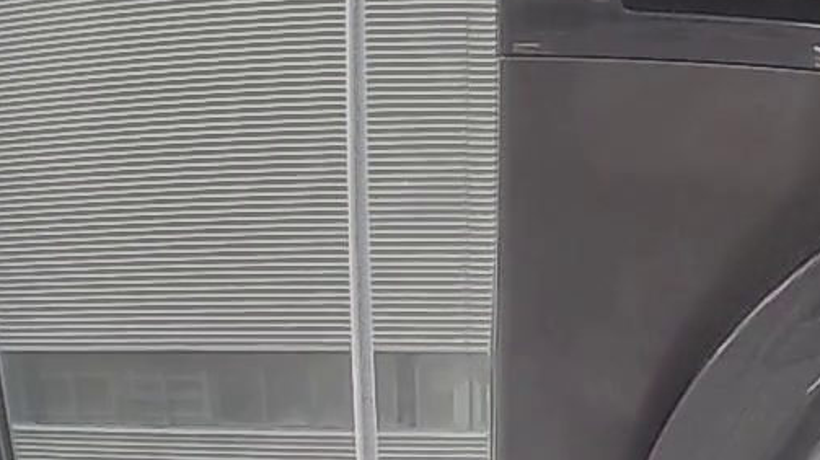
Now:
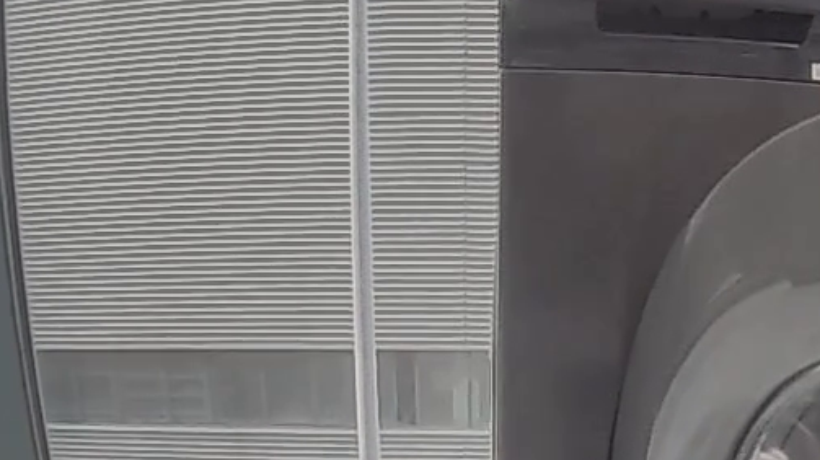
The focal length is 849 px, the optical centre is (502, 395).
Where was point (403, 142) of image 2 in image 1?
[402, 140]
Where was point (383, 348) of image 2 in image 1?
[382, 348]
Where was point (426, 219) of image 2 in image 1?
[425, 217]
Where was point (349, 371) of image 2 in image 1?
[347, 371]
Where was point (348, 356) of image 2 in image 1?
[345, 356]
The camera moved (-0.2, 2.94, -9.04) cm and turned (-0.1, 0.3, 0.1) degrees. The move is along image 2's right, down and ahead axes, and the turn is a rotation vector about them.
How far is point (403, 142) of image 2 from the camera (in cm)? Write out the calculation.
Same point in image 1: (402, 140)
Lens distortion: small
Without the rotation = (402, 140) rotated by (0.1, -0.3, -0.1) degrees = (397, 138)
Parallax in x = 397 - 403 = -6 px, too small to triangulate
Estimated depth ≈ 109.2 cm
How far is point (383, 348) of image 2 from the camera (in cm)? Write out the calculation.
Same point in image 1: (382, 348)
Lens distortion: small
Without the rotation = (382, 348) rotated by (0.1, -0.3, -0.1) degrees = (377, 347)
Parallax in x = 377 - 383 = -6 px, too small to triangulate
Estimated depth ≈ 118.0 cm
